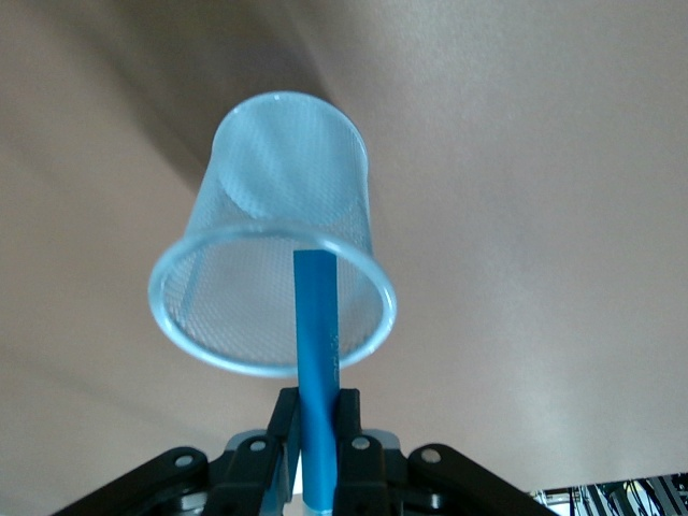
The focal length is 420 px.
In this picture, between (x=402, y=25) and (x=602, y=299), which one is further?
(x=602, y=299)

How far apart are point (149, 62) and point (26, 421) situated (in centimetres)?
43.8

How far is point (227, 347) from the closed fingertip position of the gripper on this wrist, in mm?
46

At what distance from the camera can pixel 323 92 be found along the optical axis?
188 millimetres

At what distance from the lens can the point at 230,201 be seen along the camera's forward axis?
13.5 cm

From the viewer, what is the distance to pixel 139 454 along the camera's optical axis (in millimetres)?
498

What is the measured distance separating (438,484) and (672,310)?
30.1cm

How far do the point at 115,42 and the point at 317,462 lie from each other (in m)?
0.184

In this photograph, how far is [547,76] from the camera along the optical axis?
18.4 cm

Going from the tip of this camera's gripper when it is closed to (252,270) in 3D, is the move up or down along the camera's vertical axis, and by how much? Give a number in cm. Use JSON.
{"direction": "up", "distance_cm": 5.5}

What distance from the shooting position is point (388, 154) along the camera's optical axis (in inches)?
8.30

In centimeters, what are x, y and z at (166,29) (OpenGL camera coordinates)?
(-7.4, 9.4, -16.8)

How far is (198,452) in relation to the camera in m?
0.114

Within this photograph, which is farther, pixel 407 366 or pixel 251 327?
pixel 407 366

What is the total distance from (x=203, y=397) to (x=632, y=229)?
0.373 meters

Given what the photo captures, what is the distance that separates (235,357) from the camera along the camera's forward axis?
0.174 meters

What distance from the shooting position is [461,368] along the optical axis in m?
0.361

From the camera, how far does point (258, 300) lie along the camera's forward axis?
19.6cm

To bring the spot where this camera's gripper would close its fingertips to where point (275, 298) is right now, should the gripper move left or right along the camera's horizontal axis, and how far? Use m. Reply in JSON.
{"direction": "left", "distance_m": 0.023}

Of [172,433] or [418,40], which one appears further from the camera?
[172,433]

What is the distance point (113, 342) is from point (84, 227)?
12.4 cm

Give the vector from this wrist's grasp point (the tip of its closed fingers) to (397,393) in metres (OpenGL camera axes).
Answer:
(0.059, -0.067, -0.228)

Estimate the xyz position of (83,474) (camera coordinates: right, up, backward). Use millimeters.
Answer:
(-349, -285, -545)

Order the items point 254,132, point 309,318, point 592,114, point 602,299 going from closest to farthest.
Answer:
point 309,318 → point 254,132 → point 592,114 → point 602,299

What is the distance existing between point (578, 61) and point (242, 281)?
179 millimetres

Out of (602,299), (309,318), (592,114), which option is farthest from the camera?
(602,299)

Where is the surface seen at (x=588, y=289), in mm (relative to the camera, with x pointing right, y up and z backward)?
(169, -21, -288)
